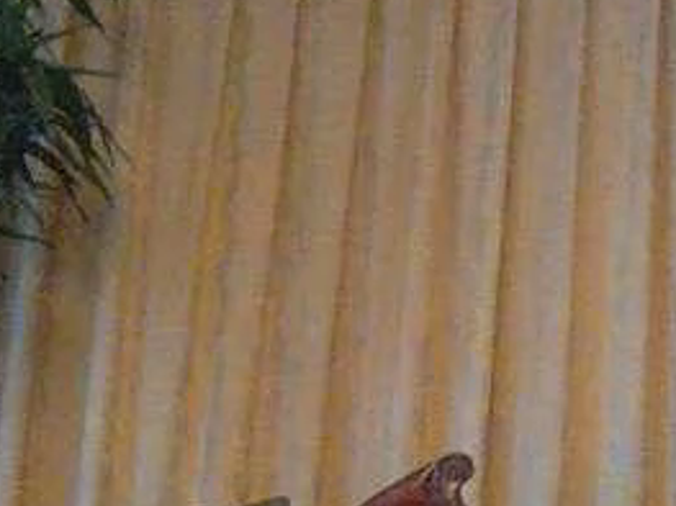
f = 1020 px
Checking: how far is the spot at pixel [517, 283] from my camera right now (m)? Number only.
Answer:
2.322
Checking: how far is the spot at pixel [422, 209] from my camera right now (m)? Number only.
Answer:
2.373
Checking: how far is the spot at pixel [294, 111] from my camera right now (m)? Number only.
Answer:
2.449
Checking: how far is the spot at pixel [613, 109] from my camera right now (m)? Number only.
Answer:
2.351
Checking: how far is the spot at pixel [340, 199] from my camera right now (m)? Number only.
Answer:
2.407
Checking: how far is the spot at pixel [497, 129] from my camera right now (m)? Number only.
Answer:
2.377
